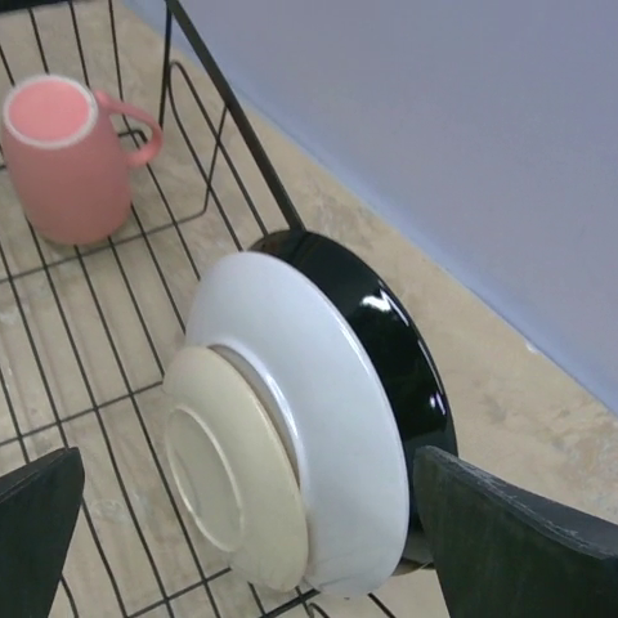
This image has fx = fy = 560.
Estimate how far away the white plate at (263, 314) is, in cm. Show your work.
Physical size: about 17.9 cm
Edge pixels: (229, 255), (390, 574)
Size in pixels = sqrt((390 - 229)^2 + (574 - 255)^2) = 357 px
Distance = focal length * physical size / size in pixels = 560 * 17.9 / 357 = 28.1 cm
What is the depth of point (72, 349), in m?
0.418
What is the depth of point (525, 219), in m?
0.415
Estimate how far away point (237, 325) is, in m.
0.287
